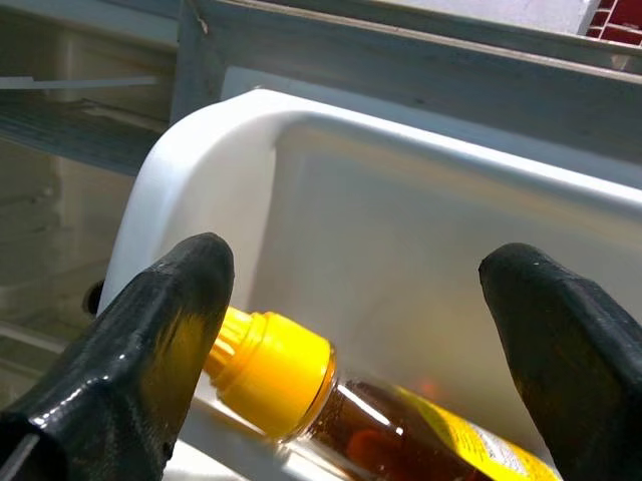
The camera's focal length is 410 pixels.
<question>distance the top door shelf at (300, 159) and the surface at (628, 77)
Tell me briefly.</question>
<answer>~11.0cm</answer>
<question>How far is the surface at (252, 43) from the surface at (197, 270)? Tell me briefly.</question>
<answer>About 12.6cm, straight-line.</answer>
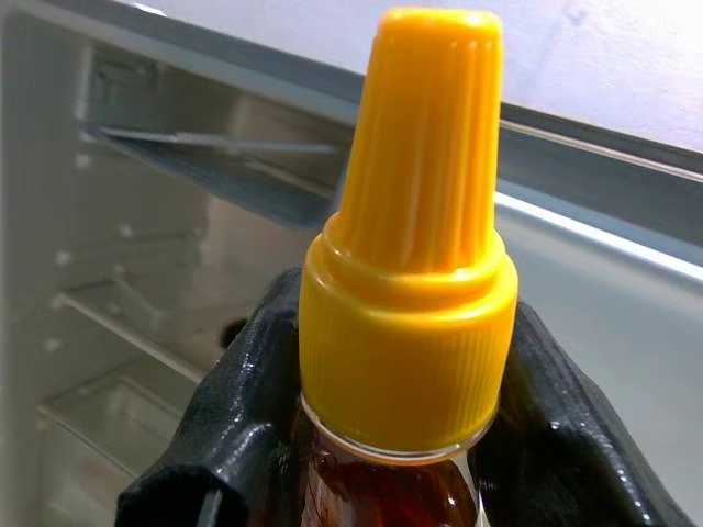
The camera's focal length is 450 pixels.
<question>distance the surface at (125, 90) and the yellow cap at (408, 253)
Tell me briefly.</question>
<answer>~56.3cm</answer>
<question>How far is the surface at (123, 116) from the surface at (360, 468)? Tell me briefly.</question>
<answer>About 56.0cm, straight-line.</answer>
